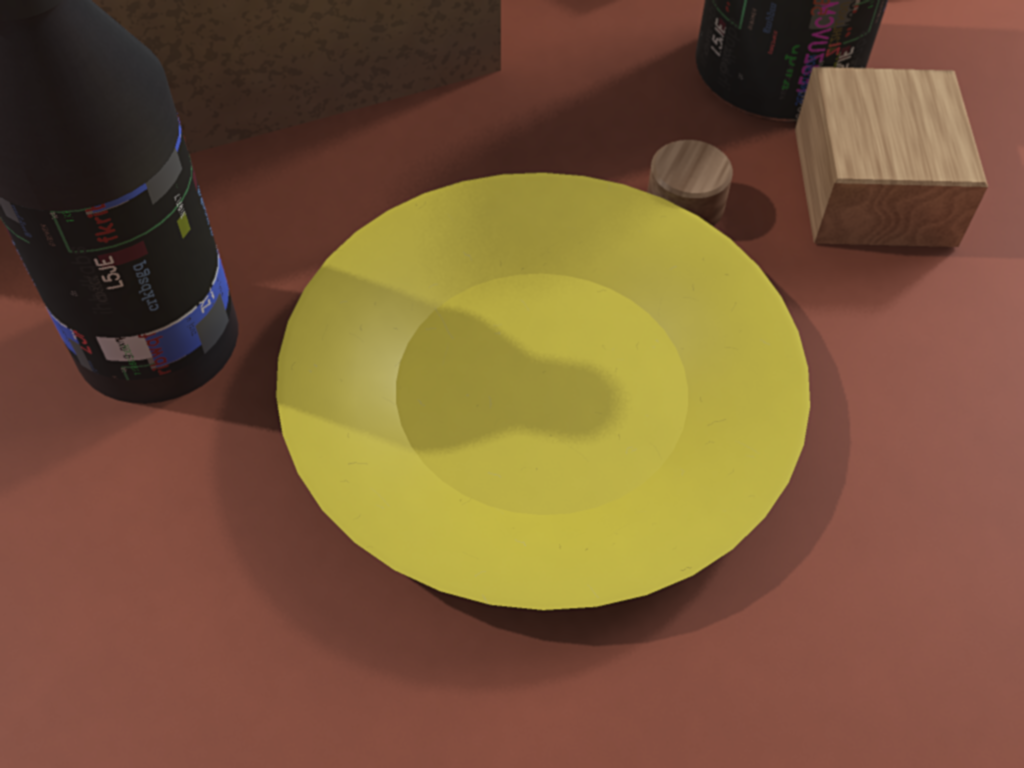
Does the plate measure less than 3 inches from side to side?
(a) No
(b) Yes
=> a
The cylinder at (692, 178) width?
(a) 1.3 inches
(b) 0.8 inches
(c) 0.5 inches
(d) 0.3 inches
=> a
Quick check: width of the block?
(a) 2.8 inches
(b) 1.4 inches
(c) 0.7 inches
(d) 0.3 inches
=> a
Please estimate how far the block at (888, 157) lies from the plate at (543, 391).
(a) 10.5 inches
(b) 6.3 inches
=> b
